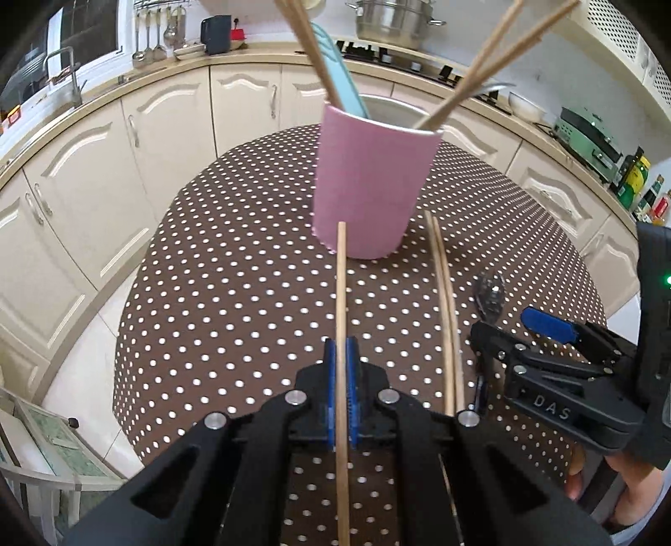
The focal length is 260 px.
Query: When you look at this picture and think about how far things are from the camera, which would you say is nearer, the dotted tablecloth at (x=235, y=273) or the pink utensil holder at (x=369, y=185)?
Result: That's the pink utensil holder.
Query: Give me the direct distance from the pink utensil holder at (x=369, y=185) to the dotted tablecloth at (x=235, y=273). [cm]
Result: They're about 11.2 centimeters apart.
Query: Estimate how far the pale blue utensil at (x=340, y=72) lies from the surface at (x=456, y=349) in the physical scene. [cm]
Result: It comes to 21.2 centimeters.
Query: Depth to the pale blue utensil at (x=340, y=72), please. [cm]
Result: 13.7 centimeters.
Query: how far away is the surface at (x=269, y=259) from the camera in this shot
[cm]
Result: I'd estimate 19.2 centimeters.
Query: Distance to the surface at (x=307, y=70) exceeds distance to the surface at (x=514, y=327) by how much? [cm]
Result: The surface at (x=307, y=70) is 45.1 centimeters farther back.
